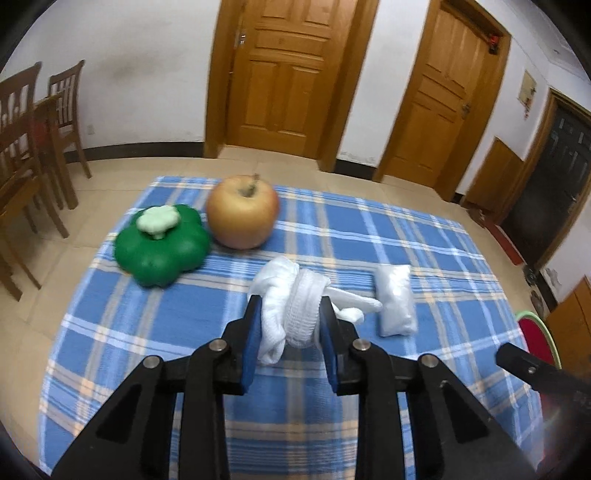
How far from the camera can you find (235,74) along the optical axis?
4.381ft

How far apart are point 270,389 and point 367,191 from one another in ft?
5.411

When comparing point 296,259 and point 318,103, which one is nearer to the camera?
point 296,259

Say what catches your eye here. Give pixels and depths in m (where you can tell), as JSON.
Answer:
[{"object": "green toy", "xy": [161, 246], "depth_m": 0.165}, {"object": "clear plastic packet", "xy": [395, 301]}, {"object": "blue plaid tablecloth", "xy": [369, 236], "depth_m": 0.268}, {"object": "apple", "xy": [242, 211], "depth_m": 0.180}]

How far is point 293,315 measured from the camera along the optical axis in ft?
0.351

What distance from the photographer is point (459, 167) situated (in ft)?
5.520

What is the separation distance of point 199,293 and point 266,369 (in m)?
0.081

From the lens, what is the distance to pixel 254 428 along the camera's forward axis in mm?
106

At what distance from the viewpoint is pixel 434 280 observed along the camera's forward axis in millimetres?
232

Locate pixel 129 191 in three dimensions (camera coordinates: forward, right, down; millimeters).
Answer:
(1121, -1013, -327)

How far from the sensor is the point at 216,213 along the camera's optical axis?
180mm

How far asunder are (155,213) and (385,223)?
280 millimetres

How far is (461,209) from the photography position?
6.200 feet

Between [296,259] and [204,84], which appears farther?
[204,84]

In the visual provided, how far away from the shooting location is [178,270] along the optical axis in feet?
0.562

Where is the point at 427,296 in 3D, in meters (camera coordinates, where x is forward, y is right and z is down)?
(0.213, 0.148, 0.058)

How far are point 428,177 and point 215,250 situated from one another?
7.836 feet

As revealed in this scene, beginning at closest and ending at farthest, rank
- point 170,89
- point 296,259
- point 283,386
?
point 283,386 < point 296,259 < point 170,89
